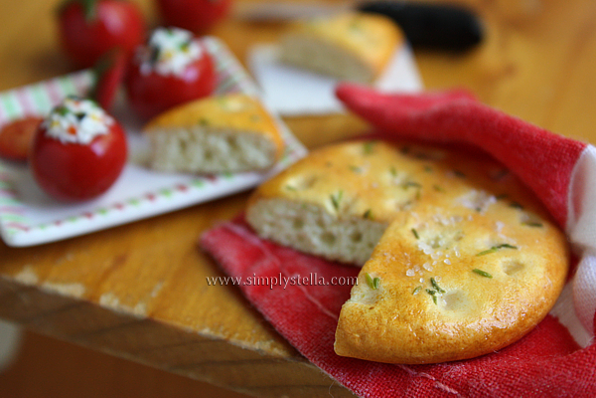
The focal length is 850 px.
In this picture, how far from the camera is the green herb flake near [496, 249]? It's 6.3 centimeters away.
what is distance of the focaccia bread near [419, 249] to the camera I'd estimate 6.3 centimeters.
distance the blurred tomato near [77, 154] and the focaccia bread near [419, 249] 3.0 centimeters
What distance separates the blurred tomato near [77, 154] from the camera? It's about 7.2 centimeters away.
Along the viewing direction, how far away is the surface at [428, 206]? Its depth is about 6.7 centimeters.
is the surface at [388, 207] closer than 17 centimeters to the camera Yes
